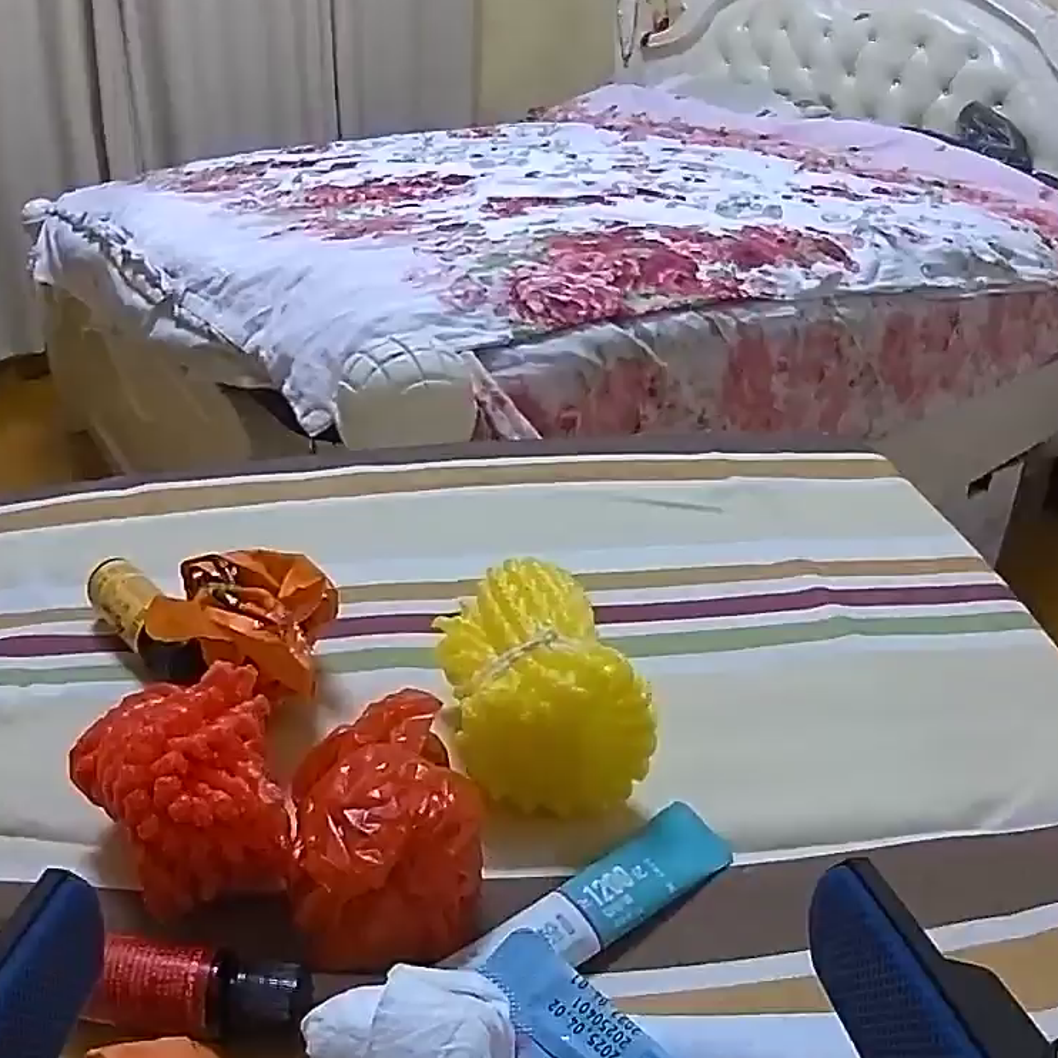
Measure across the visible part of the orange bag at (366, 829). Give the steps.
Actual span ≈ 4.2 cm
Endpoints: (297, 829), (479, 829)
Apparent span = 479 - 297 = 182 px
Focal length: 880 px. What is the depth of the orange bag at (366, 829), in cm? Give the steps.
Distance from the camera = focal length * actual span / apparent span = 880 * 4.2 / 182 = 20.3 cm
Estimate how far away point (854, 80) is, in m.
1.812
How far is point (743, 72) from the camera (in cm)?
209.8
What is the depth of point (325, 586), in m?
0.277
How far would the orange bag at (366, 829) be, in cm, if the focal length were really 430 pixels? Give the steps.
Distance from the camera = focal length * actual span / apparent span = 430 * 4.2 / 182 = 9.9 cm
